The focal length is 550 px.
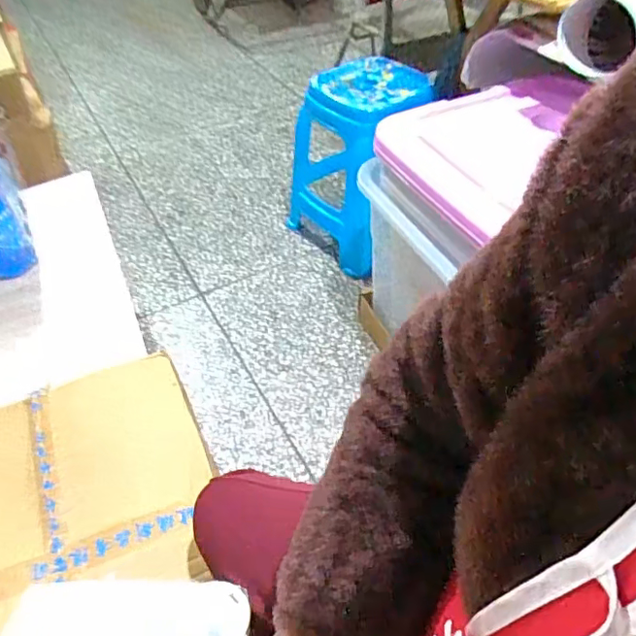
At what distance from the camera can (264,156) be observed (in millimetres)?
2023

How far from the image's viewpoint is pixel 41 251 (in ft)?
3.957

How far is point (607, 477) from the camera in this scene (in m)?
0.176

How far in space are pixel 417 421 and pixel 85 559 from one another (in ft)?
1.843

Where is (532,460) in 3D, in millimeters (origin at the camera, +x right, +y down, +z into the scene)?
(77, 51, 197)

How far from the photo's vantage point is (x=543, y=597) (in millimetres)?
195

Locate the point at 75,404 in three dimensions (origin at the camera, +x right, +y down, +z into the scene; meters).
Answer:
(-0.384, 0.137, 0.837)

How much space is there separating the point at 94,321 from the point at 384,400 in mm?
879

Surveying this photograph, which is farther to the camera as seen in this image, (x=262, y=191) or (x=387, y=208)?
(x=262, y=191)

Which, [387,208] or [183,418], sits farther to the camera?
[387,208]

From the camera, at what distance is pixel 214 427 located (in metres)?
1.238

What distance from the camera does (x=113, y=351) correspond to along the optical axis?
1.054m

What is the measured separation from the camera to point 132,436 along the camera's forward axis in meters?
0.824

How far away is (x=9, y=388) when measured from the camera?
100.2cm

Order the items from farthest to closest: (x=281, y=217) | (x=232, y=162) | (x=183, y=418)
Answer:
(x=232, y=162) > (x=281, y=217) > (x=183, y=418)

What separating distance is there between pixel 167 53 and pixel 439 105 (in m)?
1.798

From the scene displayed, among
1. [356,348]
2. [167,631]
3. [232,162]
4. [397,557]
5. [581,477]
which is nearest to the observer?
[581,477]

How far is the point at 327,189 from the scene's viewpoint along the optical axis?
6.062 feet

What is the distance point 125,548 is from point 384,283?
923mm

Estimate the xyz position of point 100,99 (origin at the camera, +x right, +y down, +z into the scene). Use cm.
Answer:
(-89.5, -89.1, 225.7)

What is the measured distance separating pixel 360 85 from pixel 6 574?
1.276 metres

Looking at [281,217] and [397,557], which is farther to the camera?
[281,217]

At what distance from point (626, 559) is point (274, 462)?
1.047 metres
